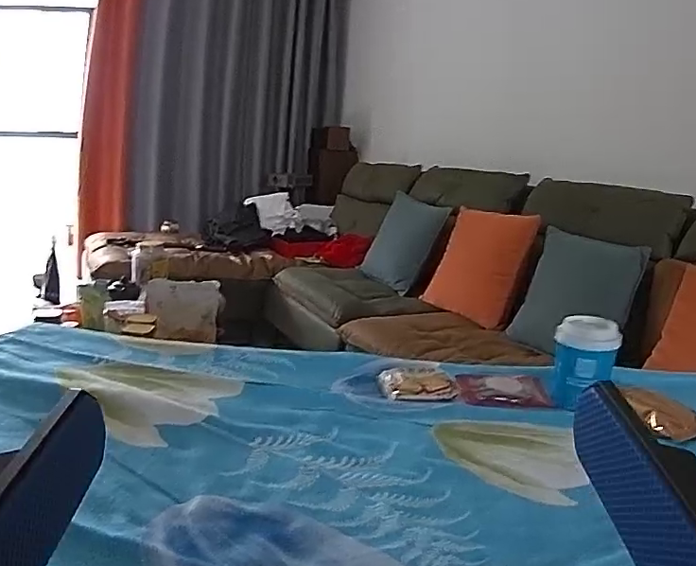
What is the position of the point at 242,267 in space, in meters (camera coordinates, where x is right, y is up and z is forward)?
(-0.483, 0.069, 2.637)

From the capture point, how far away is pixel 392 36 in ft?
11.843

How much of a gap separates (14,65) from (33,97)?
0.283 m

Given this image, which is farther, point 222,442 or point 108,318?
point 108,318

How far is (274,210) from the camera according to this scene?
3.326m

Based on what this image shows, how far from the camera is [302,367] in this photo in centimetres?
54.6

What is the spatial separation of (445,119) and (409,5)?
0.932 m

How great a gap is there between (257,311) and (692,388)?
2.275 metres

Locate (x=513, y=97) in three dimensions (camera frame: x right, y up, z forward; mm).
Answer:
(803, 881, 2610)

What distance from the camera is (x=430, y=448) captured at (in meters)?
0.408

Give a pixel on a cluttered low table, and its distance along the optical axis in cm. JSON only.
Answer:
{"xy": [163, 302], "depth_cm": 130.0}

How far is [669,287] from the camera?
1480 mm

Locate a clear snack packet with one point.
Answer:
[413, 382]

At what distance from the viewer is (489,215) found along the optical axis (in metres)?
2.163

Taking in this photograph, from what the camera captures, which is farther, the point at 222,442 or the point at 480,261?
the point at 480,261

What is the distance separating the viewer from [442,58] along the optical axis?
3.127m

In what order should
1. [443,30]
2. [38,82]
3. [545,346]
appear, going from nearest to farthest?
[545,346] < [443,30] < [38,82]

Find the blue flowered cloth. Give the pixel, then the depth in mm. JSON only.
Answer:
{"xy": [333, 486], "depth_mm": 351}

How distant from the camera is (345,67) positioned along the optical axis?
167.14 inches

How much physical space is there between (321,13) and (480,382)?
13.735 feet

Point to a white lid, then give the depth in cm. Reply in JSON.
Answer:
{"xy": [586, 331], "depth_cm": 47.5}

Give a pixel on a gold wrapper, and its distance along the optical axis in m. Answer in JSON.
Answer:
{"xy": [673, 415], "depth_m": 0.431}

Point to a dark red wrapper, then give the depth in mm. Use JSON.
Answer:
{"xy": [503, 389], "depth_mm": 517}
